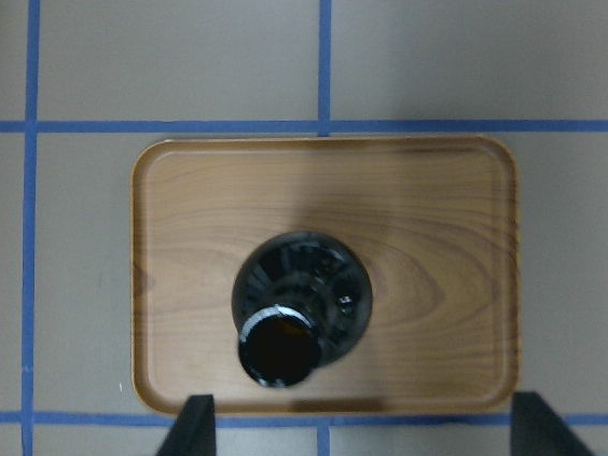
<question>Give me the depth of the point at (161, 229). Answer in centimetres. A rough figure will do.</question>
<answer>41 cm, roughly.</answer>
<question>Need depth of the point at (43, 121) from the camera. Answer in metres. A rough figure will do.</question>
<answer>About 0.42 m.</answer>
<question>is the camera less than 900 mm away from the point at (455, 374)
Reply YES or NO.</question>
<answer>YES</answer>
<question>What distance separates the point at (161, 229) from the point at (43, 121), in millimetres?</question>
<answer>Straight line: 133 mm.</answer>
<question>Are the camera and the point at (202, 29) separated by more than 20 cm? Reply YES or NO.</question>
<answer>YES</answer>
